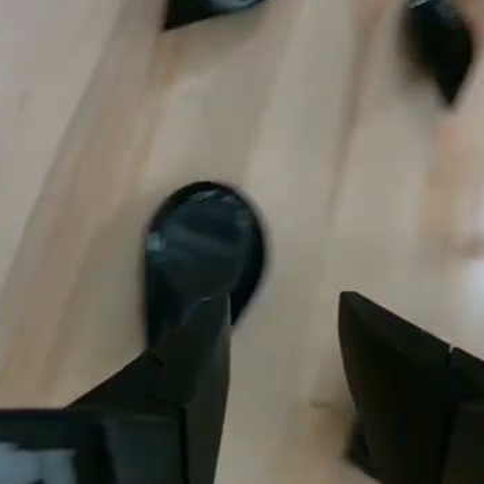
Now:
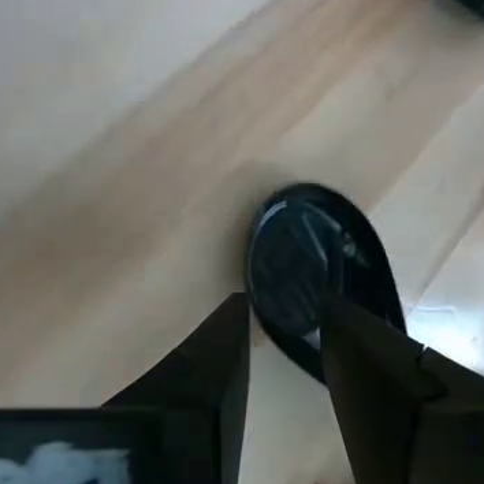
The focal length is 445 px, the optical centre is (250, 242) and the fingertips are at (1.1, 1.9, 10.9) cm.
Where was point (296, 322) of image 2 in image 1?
[229, 285]
